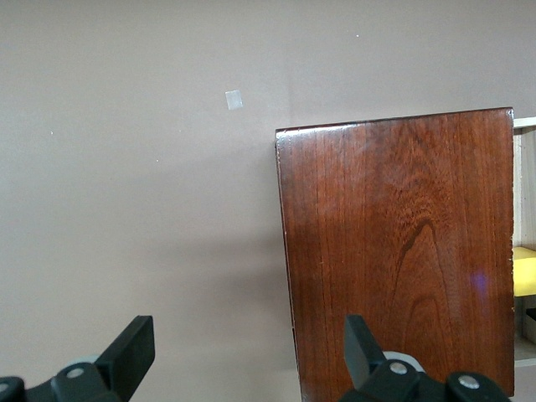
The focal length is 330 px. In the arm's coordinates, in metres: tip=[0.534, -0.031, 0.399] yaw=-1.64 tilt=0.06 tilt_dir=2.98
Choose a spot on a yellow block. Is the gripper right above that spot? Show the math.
Yellow block: at (523, 255)
Going straight down, the gripper lands at: (266, 205)
Error right in the picture: about 0.336 m
Error up in the picture: about -0.047 m
Picture right, in the arm's axes = (cos(yaw), sin(yaw)) = (cos(-1.64), sin(-1.64)) = (-0.069, -0.998)
Picture up, in the arm's axes = (-sin(yaw), cos(yaw)) = (0.998, -0.069)
Move = error right * picture right + error up * picture up = 0.336 * (-0.069, -0.998) + (-0.047) * (0.998, -0.069) = (-0.070, -0.332) m
New position = tip + move = (0.534, -0.031) + (-0.070, -0.332) = (0.464, -0.363) m
Length of the move = sqrt((-0.070)^2 + (-0.332)^2) = 0.339 m
Lined up (within 0.02 m)? 0.339 >= 0.02, so no
